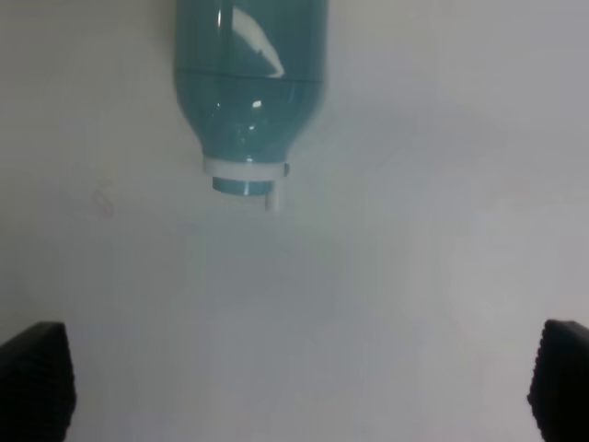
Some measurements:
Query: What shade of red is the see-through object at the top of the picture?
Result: It's blue-green, not red.
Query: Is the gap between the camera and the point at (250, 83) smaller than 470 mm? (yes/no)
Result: yes
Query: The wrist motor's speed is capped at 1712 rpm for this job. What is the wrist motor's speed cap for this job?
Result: 1712 rpm
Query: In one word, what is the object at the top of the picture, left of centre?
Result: Bottle
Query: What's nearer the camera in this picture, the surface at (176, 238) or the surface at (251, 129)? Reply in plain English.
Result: The surface at (251, 129) is closer to the camera.
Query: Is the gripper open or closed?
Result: The gripper is open.
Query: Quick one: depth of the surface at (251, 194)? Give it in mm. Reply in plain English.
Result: About 236 mm from the camera.
